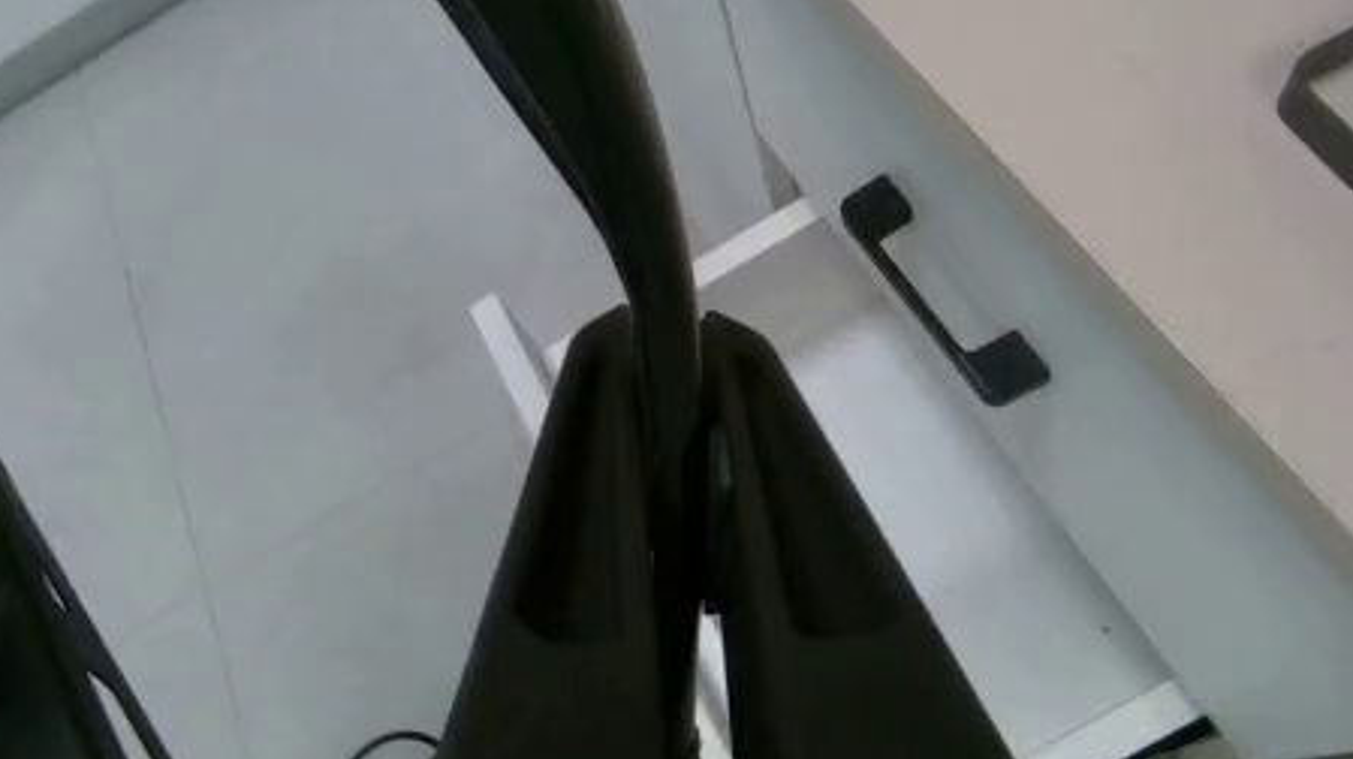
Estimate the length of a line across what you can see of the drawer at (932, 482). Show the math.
True span ≈ 32.0 cm
Opposite edges: (756, 226), (1121, 758)
Span in the image = √((1121 − 756)² + (758 − 226)²) = 645 px
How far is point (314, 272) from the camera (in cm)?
134.4
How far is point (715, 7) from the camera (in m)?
0.47
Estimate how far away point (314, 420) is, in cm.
125.9
